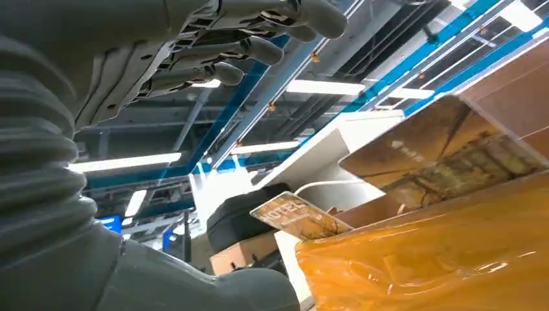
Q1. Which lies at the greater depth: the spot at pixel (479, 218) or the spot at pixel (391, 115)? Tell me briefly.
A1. The spot at pixel (391, 115), it's more distant.

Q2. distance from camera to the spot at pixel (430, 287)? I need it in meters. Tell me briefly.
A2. Close to 0.119m.

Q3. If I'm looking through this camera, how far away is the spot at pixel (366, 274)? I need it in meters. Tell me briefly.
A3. Close to 0.147m.

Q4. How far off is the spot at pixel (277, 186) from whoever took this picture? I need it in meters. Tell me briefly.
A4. It's 0.732m away.

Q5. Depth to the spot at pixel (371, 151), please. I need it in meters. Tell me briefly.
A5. The spot at pixel (371, 151) sits about 0.105m away.

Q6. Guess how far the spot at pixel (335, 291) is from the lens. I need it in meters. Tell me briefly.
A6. Somewhere near 0.167m.

